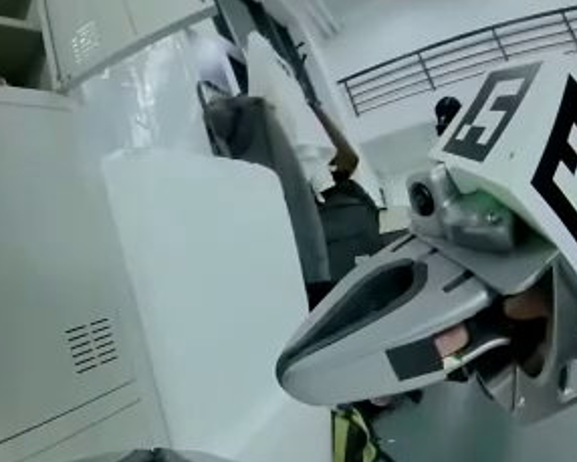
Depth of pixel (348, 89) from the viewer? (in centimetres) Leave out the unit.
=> 625.2
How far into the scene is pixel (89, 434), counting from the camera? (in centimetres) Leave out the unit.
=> 27.2
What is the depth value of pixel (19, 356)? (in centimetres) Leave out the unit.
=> 22.5
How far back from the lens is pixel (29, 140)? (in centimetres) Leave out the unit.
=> 30.8
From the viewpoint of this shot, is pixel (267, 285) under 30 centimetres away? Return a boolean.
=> False
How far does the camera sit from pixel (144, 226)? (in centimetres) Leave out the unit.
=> 40.8
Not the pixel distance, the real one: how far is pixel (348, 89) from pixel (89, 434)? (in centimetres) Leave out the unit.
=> 683.0
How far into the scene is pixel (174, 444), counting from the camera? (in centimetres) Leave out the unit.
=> 39.1
